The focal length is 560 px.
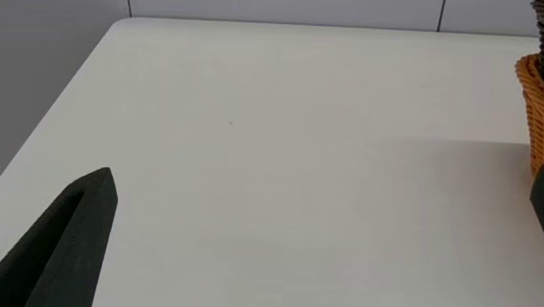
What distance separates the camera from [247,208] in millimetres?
437

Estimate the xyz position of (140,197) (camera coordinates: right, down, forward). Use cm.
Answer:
(-10.3, 3.5, 44.3)

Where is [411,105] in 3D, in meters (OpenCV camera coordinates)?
(0.146, -0.049, 0.580)

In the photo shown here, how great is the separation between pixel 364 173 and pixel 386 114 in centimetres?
10.7

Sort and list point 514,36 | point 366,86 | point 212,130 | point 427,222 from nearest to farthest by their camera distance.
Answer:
1. point 427,222
2. point 212,130
3. point 366,86
4. point 514,36

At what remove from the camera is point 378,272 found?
15.18 inches

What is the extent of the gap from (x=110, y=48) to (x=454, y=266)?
45.4 cm

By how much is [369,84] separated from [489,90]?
0.136 meters

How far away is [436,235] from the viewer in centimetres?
42.1

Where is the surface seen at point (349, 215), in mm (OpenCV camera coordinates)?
(61, 49, 436)

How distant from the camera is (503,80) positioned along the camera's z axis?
25.19 inches

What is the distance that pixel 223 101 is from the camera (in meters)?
0.567

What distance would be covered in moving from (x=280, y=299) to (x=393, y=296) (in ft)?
0.256

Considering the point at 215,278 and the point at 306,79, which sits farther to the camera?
the point at 306,79

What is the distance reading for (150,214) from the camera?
1.397ft

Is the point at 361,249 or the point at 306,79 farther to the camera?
the point at 306,79

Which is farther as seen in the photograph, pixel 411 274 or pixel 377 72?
pixel 377 72

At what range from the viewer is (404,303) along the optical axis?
0.364 meters

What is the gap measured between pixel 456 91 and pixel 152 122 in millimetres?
327

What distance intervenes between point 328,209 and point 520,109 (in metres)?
0.281

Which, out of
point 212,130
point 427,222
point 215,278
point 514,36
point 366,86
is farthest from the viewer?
point 514,36

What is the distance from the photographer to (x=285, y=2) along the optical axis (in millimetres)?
719

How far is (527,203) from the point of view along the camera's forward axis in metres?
0.456
